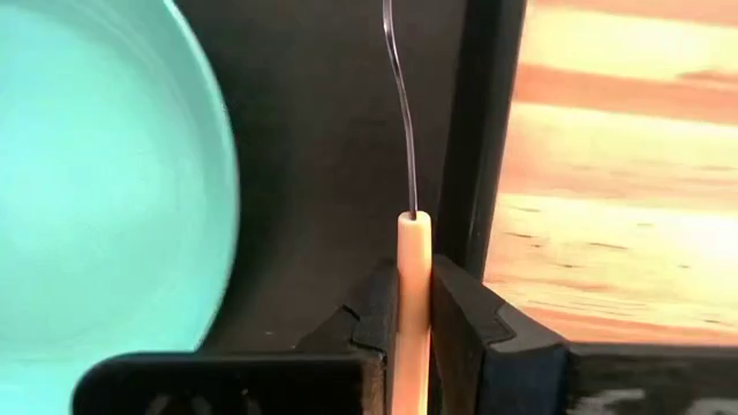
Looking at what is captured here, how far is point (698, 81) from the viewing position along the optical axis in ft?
0.570

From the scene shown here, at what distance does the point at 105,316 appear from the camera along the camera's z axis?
0.194 metres

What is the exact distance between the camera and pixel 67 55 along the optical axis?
0.174m

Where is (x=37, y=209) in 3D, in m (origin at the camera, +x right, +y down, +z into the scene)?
(-0.171, 0.001, 0.187)

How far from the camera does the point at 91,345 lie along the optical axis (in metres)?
0.195

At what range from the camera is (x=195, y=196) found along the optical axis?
180mm

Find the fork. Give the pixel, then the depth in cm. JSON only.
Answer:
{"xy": [411, 249], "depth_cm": 9.6}

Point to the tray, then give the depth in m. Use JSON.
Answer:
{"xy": [323, 137], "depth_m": 0.181}

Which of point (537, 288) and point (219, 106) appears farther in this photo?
point (537, 288)

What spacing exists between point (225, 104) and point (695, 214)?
0.774 ft

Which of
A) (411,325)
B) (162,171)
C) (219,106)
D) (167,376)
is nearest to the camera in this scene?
(167,376)

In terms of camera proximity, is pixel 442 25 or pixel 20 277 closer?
pixel 442 25

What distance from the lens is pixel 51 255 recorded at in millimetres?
190

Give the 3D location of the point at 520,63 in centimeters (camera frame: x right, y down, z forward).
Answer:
(6.8, -6.7, 17.5)

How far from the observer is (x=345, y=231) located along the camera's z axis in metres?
0.186

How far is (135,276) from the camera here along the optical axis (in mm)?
189

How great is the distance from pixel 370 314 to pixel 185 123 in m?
0.149

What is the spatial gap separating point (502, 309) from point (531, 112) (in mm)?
133

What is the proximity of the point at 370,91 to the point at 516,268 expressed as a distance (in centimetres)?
11.3

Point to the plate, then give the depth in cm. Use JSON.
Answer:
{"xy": [104, 173], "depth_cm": 18.2}
